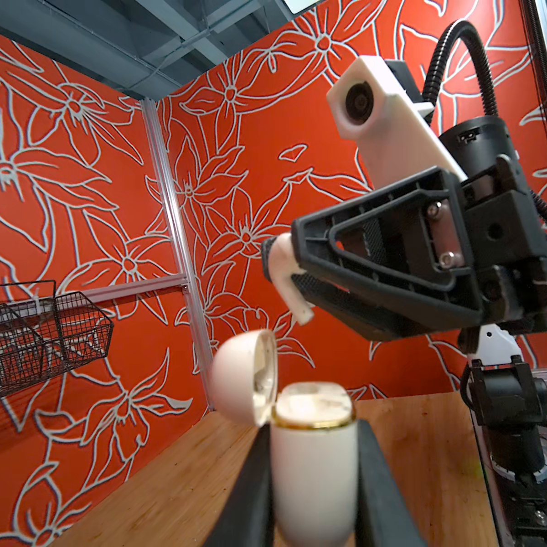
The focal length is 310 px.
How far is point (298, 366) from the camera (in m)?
0.891
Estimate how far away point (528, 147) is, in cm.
65.4
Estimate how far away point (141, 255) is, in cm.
86.4
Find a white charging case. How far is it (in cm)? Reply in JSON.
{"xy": [313, 473], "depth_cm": 6.7}
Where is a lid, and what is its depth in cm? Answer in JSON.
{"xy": [245, 374], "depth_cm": 8.0}
